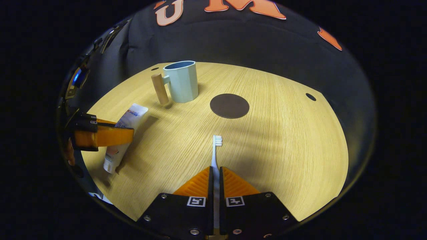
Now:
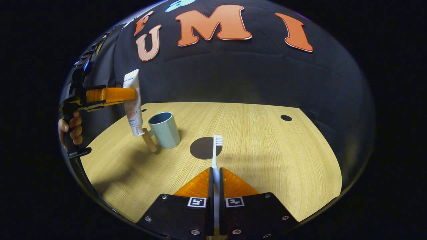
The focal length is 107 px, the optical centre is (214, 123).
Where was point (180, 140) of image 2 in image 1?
[199, 94]
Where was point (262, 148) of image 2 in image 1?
[291, 117]
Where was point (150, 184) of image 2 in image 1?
[152, 146]
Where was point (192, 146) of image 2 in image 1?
[213, 102]
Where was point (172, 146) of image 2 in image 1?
[188, 99]
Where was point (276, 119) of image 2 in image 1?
[302, 94]
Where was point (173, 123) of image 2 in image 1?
[194, 72]
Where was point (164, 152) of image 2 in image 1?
[178, 106]
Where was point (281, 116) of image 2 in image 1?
[306, 94]
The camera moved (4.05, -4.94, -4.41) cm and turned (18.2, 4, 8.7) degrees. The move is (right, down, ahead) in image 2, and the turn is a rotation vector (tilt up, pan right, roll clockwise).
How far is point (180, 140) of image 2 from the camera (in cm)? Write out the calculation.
In image 1: (199, 94)
Lens distortion: too large to triangulate
Estimated depth ~ 32.2 cm
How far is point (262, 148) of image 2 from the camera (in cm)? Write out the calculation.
In image 1: (291, 117)
Lens distortion: too large to triangulate
Estimated depth ~ 26.4 cm
